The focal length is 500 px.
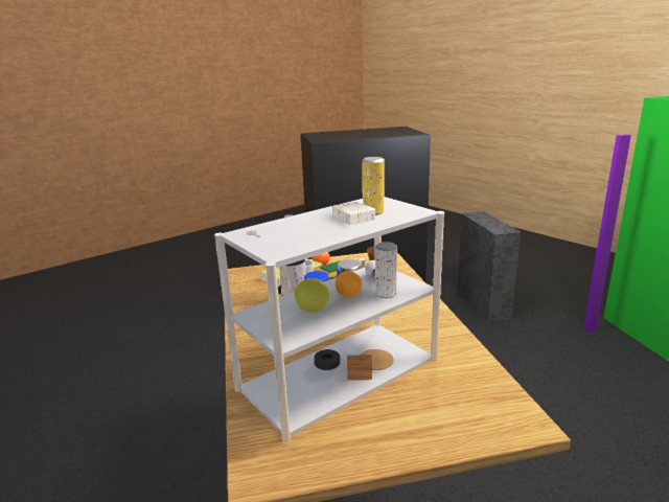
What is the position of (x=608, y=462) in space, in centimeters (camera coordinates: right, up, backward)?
(116.1, -89.6, -209.5)

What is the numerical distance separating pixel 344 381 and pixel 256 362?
10.58 inches

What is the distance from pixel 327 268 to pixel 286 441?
35.29 inches

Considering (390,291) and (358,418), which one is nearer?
(358,418)

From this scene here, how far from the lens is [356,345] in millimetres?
1418

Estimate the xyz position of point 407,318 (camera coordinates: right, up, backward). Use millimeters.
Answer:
(231, -215, -1578)

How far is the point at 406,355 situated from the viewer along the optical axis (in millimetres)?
1365

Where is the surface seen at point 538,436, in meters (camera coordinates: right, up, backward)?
(0.444, -0.403, -1.076)

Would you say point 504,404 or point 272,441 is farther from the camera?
point 504,404

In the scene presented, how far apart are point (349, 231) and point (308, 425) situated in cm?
45.0

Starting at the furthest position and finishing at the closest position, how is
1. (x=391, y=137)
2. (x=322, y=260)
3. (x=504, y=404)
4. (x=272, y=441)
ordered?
1. (x=391, y=137)
2. (x=322, y=260)
3. (x=504, y=404)
4. (x=272, y=441)

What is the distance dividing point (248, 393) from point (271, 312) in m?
0.361

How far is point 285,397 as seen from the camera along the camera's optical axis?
1.049 m

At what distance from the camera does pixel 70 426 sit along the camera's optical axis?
243.1 cm

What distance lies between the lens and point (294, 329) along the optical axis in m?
1.111

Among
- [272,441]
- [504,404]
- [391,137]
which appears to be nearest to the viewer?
[272,441]

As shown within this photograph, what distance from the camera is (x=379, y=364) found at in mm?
1321

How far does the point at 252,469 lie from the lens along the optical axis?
1020mm

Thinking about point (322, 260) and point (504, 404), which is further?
point (322, 260)

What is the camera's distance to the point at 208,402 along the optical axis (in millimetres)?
2565

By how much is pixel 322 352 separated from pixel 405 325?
31.3 centimetres

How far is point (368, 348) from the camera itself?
1.401m

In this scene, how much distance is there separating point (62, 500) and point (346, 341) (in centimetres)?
148.5
